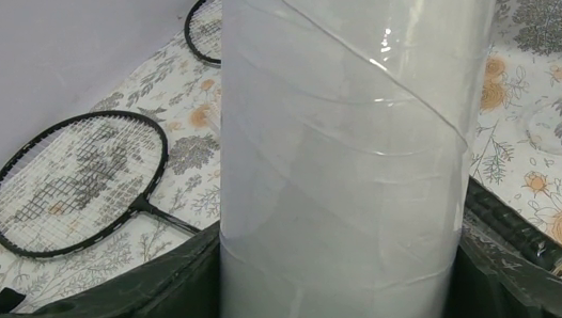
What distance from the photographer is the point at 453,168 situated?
0.298 feet

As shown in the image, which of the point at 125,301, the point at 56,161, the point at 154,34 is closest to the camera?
the point at 125,301

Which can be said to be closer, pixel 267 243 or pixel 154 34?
pixel 267 243

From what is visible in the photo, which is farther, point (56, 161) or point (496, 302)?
point (56, 161)

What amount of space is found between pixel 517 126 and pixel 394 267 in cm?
36.8

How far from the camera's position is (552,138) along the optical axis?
0.38m

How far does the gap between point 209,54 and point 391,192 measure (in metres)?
0.58

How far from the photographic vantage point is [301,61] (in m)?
0.08

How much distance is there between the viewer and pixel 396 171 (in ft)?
0.28

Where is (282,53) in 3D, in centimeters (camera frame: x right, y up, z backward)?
(0.1, 1.9, -8.4)

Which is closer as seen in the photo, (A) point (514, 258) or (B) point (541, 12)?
(A) point (514, 258)

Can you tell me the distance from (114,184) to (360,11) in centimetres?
49.4

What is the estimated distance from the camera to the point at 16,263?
1.652 feet

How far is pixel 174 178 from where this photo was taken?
506 mm

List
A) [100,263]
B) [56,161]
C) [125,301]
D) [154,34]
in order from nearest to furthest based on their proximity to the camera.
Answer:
[125,301] → [100,263] → [56,161] → [154,34]

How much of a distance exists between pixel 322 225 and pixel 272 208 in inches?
0.41

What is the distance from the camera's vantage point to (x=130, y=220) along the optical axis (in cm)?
48.8

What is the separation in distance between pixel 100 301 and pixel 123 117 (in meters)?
0.56

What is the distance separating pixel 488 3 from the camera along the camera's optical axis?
0.286ft

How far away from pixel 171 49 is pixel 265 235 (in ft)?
2.09

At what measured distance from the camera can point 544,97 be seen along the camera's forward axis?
1.338 feet

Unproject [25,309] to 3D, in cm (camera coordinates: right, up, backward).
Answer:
(-23.4, -14.0, -45.8)

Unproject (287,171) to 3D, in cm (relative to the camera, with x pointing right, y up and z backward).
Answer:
(0.2, -0.2, -8.8)
